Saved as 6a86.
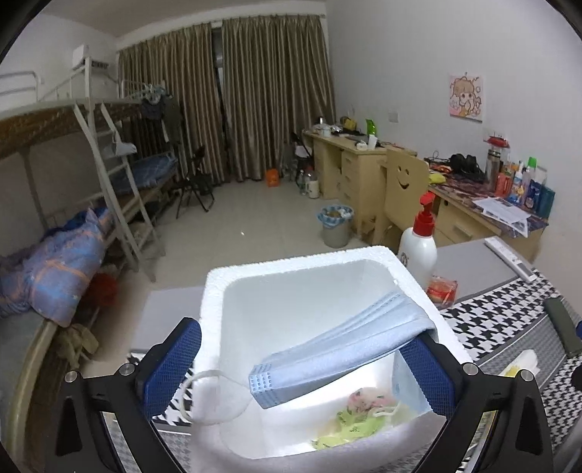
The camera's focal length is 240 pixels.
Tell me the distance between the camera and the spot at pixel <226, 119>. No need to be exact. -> 3.16 metres
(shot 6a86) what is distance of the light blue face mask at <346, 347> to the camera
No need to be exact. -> 0.09 metres
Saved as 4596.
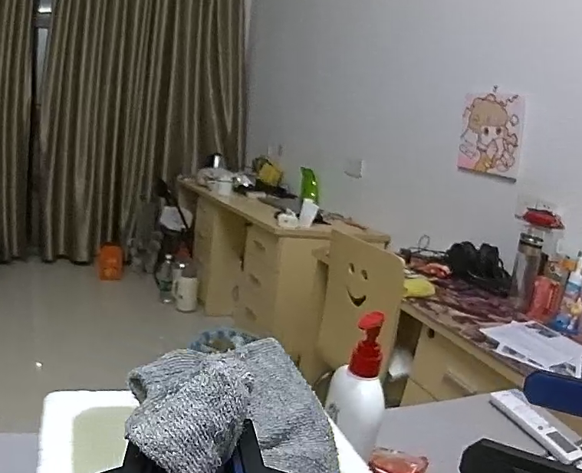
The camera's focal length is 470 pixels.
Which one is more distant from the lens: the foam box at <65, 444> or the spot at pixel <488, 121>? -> the spot at pixel <488, 121>
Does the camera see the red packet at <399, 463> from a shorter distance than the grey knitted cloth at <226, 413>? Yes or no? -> no
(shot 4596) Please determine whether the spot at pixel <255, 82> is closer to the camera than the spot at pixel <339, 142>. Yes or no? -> no
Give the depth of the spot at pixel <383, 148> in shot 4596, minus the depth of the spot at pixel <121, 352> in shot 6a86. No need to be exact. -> 1.20 metres
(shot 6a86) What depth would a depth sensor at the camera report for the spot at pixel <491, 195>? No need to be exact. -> 0.81 metres
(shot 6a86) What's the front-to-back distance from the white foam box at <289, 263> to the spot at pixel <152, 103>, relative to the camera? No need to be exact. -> 1.79 metres
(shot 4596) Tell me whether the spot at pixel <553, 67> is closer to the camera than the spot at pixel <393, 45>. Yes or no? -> yes
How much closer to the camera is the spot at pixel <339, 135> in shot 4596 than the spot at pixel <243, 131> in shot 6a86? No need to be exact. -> 0.68 metres
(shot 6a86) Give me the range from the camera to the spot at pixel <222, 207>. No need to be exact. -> 2.75 metres
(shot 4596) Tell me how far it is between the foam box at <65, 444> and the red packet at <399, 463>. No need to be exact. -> 0.37 metres
